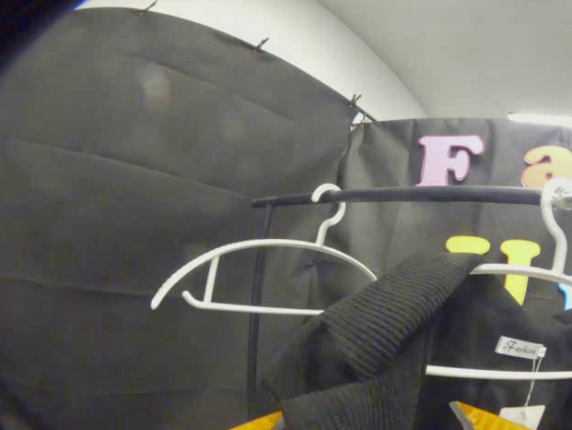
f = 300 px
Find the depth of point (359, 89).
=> approx. 191.8 centimeters
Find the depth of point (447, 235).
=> approx. 94.8 centimeters
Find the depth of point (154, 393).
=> approx. 76.5 centimeters
